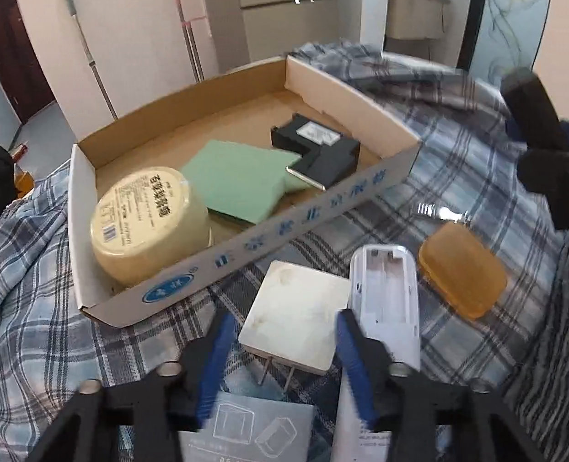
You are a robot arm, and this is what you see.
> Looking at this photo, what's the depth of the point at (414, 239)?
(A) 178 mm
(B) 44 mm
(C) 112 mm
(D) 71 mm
(A)
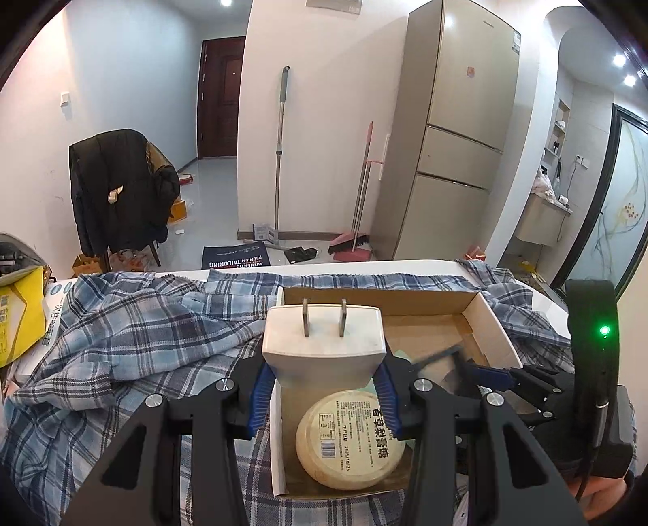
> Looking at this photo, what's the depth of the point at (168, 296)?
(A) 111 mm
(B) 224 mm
(B)
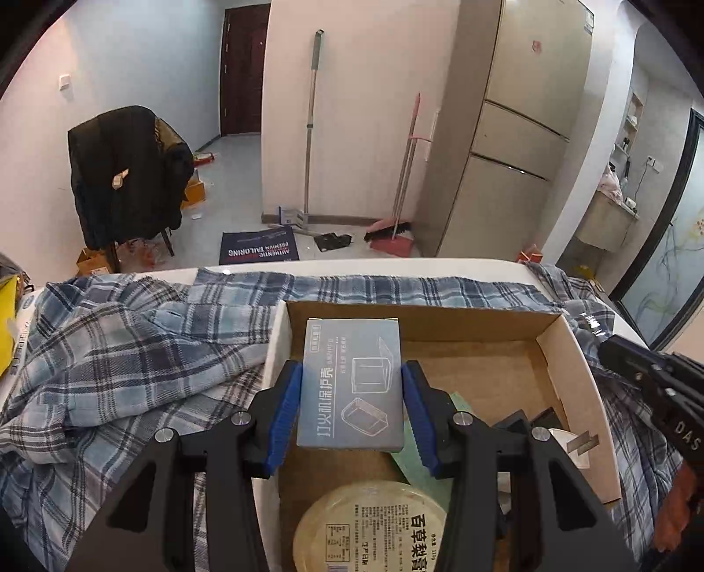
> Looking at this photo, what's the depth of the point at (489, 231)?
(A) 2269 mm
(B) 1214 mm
(B)
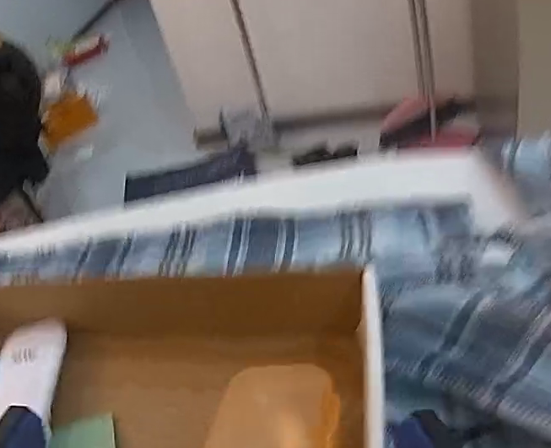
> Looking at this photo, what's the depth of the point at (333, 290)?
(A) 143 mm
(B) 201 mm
(B)
